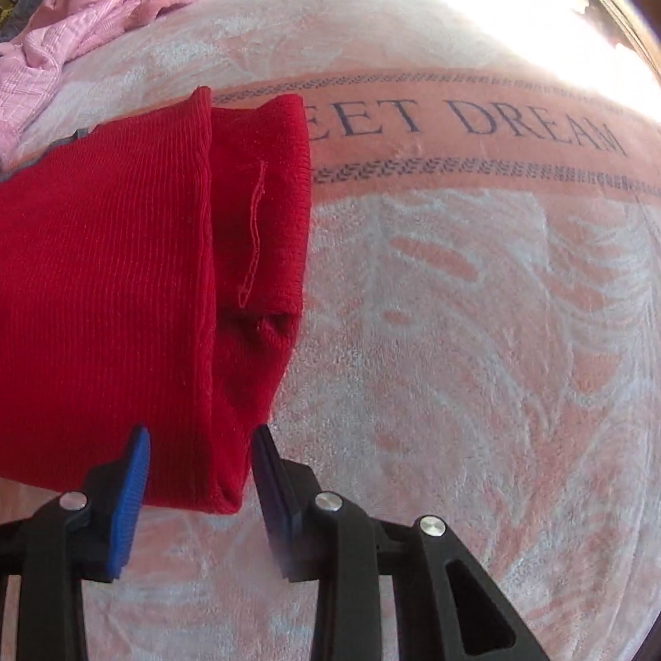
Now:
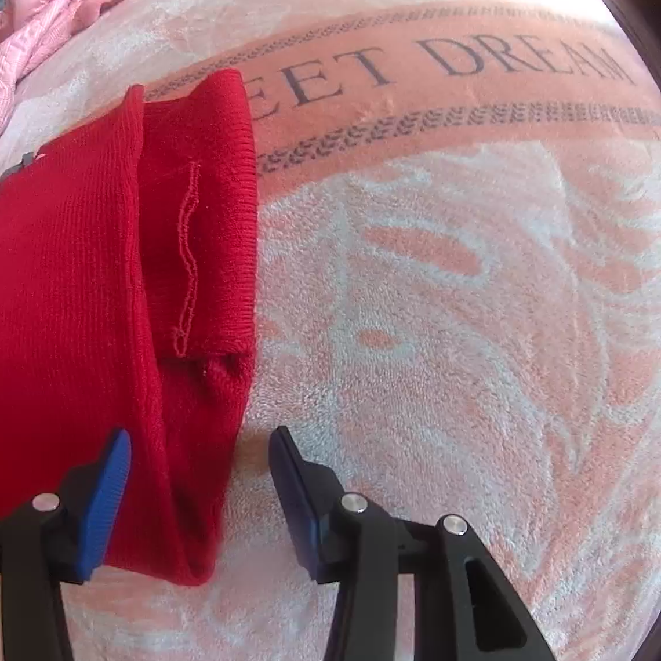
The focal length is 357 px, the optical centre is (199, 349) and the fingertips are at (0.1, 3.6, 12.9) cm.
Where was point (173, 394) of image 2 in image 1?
[222, 346]
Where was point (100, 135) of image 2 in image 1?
[165, 122]
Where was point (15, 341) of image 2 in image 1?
[67, 282]
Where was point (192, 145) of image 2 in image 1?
[259, 148]
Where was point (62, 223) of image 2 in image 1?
[128, 185]
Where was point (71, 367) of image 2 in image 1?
[128, 306]
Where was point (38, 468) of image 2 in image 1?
[68, 414]
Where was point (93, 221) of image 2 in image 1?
[164, 186]
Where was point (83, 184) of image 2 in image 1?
[149, 158]
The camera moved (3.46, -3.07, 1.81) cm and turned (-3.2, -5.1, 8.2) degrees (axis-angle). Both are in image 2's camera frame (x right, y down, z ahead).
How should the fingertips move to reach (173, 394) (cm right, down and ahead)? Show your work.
In image 1: (222, 346)
Lens distortion: small
Without the rotation = (222, 346) rotated by (3.2, 5.1, -8.2) degrees = (252, 320)
Shift in x = 252 - 173 = 79 px
Pixels from centre = 252 - 199 = 53 px
Depth = (focal length * move right - pixels from centre * move ahead) / shift = (357 * 3.46 - 53 * 1.81) / 79 = (1235.22 - 95.93) / 79 = 1139.29 / 79 = 14.4 cm
Right of the camera = (x - centre x) * depth / focal length = (173 - 199) * 14.4 / 357 = -1.0 cm
Down from the camera = (y - centre y) * depth / focal length = (394 - 349) * 14.4 / 357 = 1.8 cm
From the fingertips = (right, down, depth) - fingertips = (-1.0, 1.8, 14.4) - (0.1, 3.6, 12.9) = (-1.1, -1.8, 1.5) cm
Between the fingers? no
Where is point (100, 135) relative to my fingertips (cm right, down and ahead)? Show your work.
In image 1: (165, 122)
Lens distortion: too large to triangulate
Estimated depth ~ 18.0 cm
Right of the camera ~ -6.0 cm
Down from the camera ~ -12.8 cm
From the fingertips = (right, down, depth) - fingertips = (-6.0, -12.8, 18.0) - (0.1, 3.6, 12.9) = (-6.1, -16.4, 5.1) cm
Between the fingers? no
